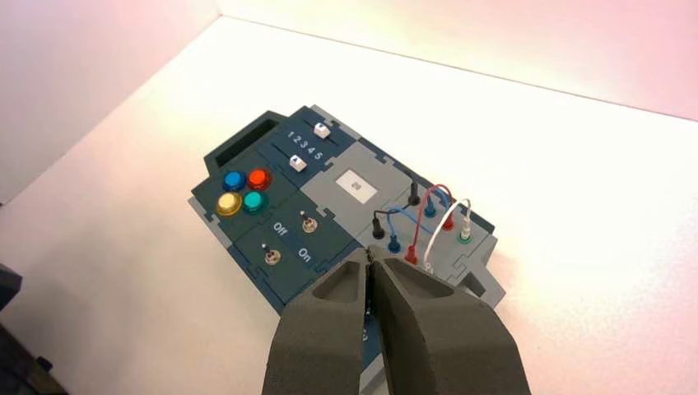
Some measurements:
(1) What's the camera depth reading for the surface at column 523, row 174?
A. 0.485 m
B. 0.200 m
C. 0.311 m
D. 0.128 m
Solution: A. 0.485 m
(2) What's the distance from my viewpoint to the surface at column 579, row 264?
A. 0.705 m
B. 0.234 m
C. 1.225 m
D. 0.406 m
Solution: D. 0.406 m
(3) Depth check: is the surface at column 586, row 141 in front of the surface at column 289, row 324 from the camera's point of view?
A. No
B. Yes
Solution: A. No
